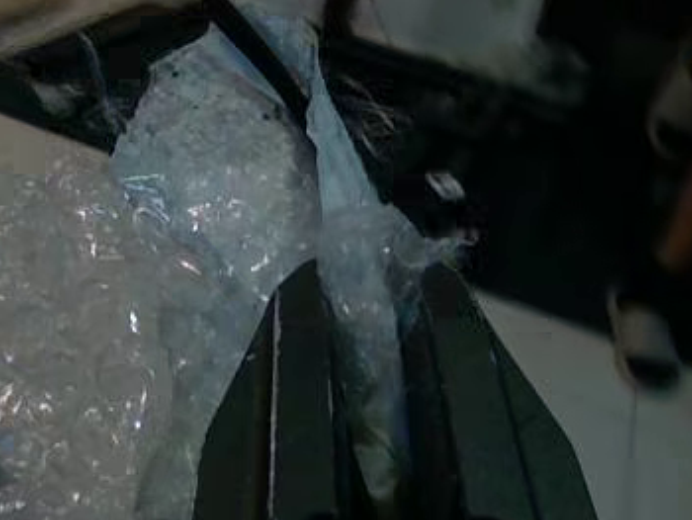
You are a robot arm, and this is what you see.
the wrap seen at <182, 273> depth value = 4.9 inches
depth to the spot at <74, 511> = 4.7 inches
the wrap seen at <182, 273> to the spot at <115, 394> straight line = 0.8 inches
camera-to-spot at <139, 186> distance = 5.4 inches
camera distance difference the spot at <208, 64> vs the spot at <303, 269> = 2.0 inches
